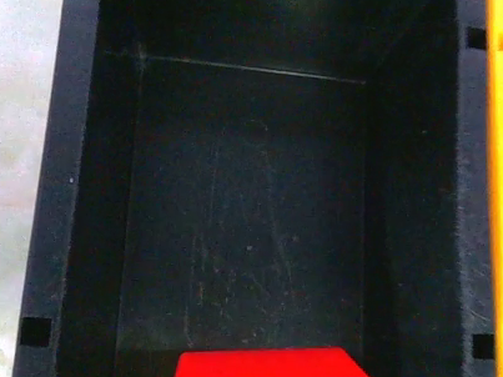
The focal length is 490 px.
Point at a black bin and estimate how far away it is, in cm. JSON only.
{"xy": [263, 165], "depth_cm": 20.7}
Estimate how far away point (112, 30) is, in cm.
14.8
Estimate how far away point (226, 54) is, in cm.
20.4
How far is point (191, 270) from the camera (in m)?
0.196
